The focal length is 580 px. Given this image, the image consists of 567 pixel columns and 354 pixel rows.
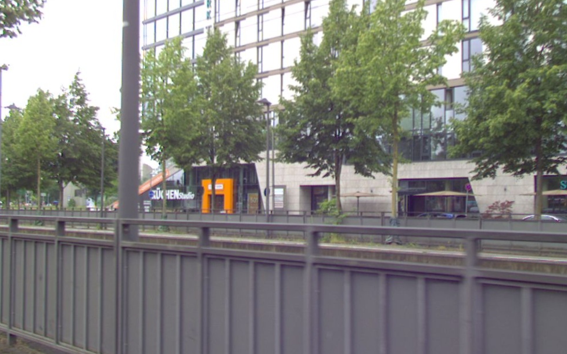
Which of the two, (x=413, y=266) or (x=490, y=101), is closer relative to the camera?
(x=413, y=266)

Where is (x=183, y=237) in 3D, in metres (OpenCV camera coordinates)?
(-3.31, 1.94, 18.99)

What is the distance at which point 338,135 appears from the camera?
31585mm

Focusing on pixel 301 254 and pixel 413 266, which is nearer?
pixel 413 266

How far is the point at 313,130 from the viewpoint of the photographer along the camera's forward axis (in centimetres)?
3186

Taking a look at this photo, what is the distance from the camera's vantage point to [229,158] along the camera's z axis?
1407 inches

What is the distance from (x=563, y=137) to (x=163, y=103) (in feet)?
55.1

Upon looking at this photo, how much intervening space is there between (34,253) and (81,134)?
121 ft

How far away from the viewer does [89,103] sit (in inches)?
2029

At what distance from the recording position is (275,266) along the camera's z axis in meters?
13.2

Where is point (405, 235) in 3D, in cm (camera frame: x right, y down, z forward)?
(333, 158, 1598)

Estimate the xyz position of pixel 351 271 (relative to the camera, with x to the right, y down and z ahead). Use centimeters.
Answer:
(139, 189, 1190)

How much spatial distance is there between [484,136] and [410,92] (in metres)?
10.3

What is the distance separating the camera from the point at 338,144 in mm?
31379

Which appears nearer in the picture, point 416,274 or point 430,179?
point 416,274

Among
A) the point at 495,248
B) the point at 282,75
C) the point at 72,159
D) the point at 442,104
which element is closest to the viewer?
the point at 495,248

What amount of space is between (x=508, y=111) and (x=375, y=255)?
1332cm

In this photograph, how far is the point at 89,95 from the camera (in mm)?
52086

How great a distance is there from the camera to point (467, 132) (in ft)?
79.7

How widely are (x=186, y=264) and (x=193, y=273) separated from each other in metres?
1.68

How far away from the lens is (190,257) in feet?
49.9

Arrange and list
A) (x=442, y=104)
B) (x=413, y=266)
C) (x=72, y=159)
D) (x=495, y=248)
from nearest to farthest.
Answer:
(x=413, y=266), (x=495, y=248), (x=442, y=104), (x=72, y=159)

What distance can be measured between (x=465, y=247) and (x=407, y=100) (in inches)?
168
